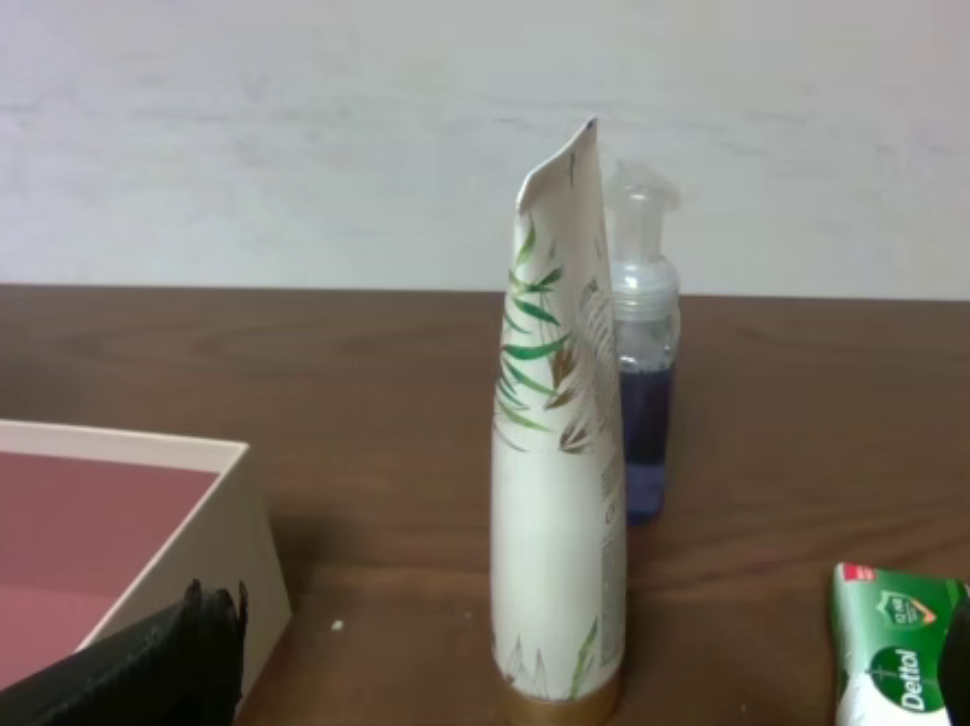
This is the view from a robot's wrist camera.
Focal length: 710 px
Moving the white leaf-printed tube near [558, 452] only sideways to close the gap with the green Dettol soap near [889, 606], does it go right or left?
right

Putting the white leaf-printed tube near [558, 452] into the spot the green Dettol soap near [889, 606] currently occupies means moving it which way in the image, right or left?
right

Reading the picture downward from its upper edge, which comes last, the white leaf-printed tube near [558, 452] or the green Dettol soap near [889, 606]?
the green Dettol soap

